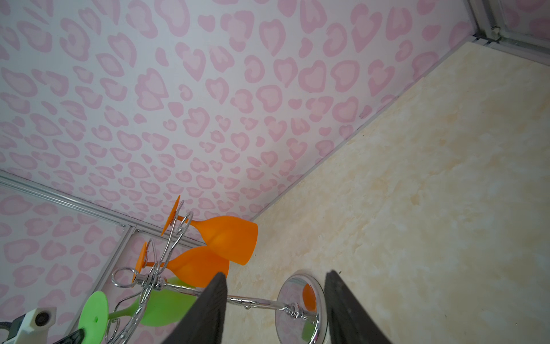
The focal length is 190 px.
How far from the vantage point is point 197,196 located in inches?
30.37

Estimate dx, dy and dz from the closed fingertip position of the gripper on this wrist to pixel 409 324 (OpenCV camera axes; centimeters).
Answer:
(20.1, 15.8, 18.7)

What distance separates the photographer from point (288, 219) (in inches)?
24.44

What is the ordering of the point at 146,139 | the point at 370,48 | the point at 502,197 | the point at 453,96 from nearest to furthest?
the point at 502,197 → the point at 453,96 → the point at 370,48 → the point at 146,139

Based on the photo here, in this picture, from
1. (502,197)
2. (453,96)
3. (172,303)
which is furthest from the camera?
(453,96)

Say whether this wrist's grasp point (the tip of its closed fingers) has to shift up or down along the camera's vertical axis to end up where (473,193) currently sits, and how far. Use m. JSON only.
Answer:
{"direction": "up", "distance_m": 0.021}

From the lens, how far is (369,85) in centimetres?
49.5

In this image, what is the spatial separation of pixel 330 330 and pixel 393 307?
308 millimetres

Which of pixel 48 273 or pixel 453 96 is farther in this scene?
pixel 48 273

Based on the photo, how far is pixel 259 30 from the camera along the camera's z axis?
0.424 metres

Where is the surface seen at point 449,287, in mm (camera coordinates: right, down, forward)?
(244, 149, 266)

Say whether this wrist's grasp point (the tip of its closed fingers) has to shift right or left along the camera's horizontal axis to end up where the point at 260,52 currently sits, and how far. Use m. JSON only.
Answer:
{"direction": "left", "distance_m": 0.030}

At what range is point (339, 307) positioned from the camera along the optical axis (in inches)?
2.86

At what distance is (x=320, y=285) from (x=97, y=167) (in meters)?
0.810

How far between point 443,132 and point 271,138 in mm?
403

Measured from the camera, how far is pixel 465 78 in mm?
374

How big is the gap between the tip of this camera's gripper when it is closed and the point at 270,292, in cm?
51.6

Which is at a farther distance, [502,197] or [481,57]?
[481,57]

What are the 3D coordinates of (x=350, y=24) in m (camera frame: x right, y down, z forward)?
(0.166, -0.300, 0.414)

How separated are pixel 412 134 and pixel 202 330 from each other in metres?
0.485

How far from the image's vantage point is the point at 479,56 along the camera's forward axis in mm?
371

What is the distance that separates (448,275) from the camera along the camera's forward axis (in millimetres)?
272

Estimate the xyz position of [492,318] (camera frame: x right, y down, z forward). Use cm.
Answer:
(26.0, 16.0, 22.7)

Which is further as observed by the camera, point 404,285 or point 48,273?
point 48,273

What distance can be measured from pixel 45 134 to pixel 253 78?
26.63 inches

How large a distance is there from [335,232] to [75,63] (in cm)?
74.3

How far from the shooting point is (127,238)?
812 millimetres
